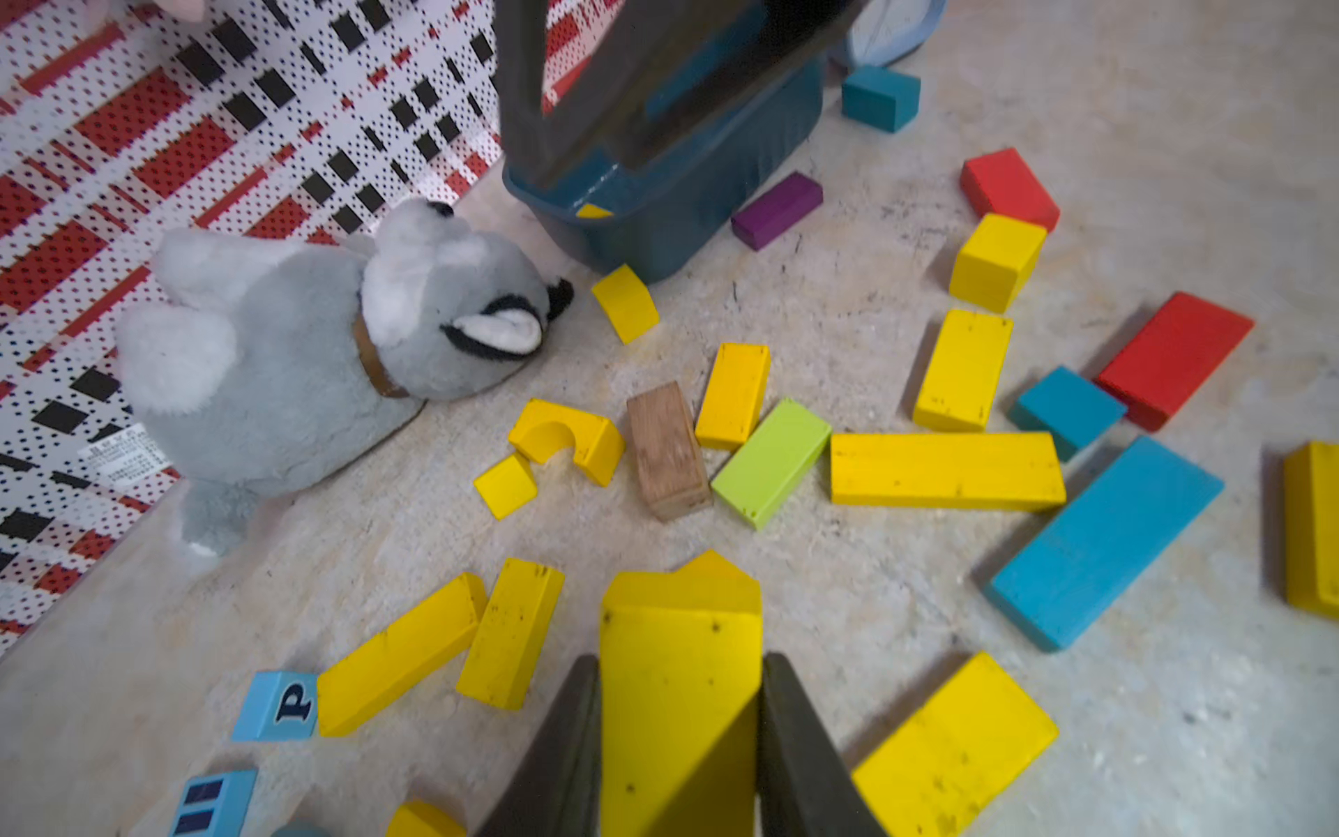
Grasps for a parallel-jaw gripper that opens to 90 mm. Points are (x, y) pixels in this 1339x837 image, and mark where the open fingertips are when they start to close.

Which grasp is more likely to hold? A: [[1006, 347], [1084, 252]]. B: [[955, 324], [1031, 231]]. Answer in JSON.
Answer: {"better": "B", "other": "slips"}

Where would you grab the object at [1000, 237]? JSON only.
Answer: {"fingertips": [[944, 259], [1045, 294]]}

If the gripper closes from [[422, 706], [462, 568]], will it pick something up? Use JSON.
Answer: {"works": true}

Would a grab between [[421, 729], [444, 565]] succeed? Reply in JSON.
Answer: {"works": true}

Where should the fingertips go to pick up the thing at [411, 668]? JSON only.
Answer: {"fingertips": [[439, 700], [459, 564]]}

